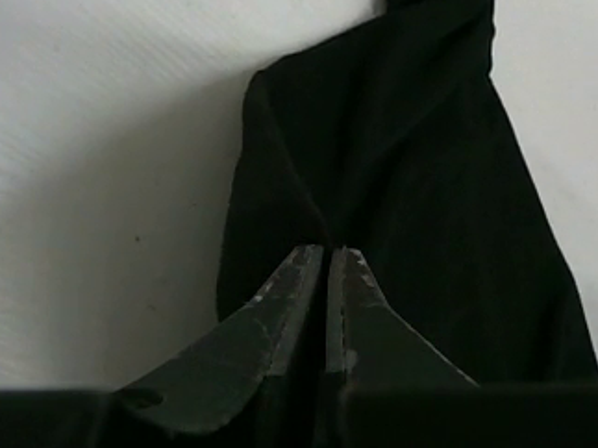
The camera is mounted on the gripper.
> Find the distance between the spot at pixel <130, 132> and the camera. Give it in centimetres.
26.4 cm
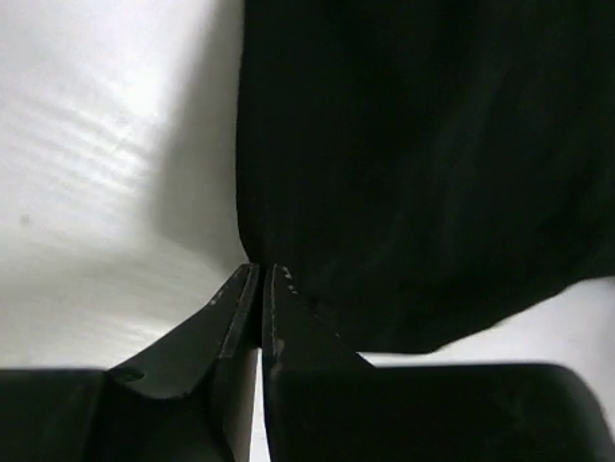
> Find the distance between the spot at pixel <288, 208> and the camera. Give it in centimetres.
20.3 cm
